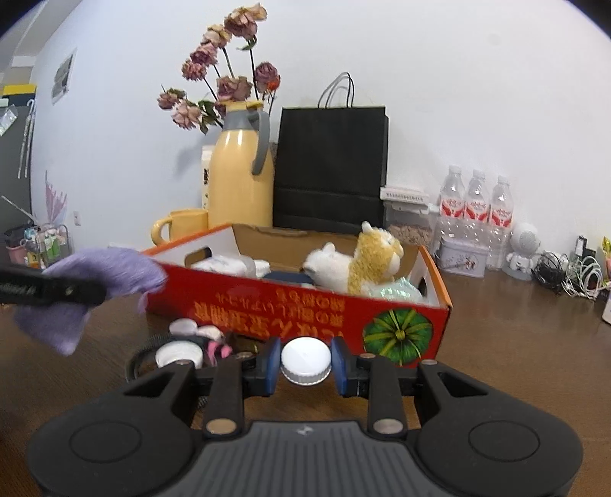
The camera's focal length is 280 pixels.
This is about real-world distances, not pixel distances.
Can you estimate how far the point at (372, 77) is from the point at (297, 64)? Answer in a sentence.
Answer: A straight line from the point at (297, 64) to the point at (372, 77) would be 21.3 cm long.
Estimate the true distance between the point at (530, 351) and the point at (408, 334). Answer in a sentence.
Answer: The Euclidean distance from the point at (530, 351) to the point at (408, 334) measures 20.0 cm.
Distance from the point at (253, 229) to the point at (480, 116)? Answer in a sentence.
Answer: distance from the point at (480, 116) to the point at (253, 229) is roughly 60.3 cm
Which sits further from the lens, the point at (297, 64) or the point at (480, 116)? Answer in a sentence.
Answer: Of the two, the point at (480, 116) and the point at (297, 64), the farther is the point at (297, 64).
Which is nearer in depth, the point at (408, 334) or the point at (372, 77)? Answer in a sentence.
Answer: In this photo, of the point at (408, 334) and the point at (372, 77), the one closer to the camera is the point at (408, 334).
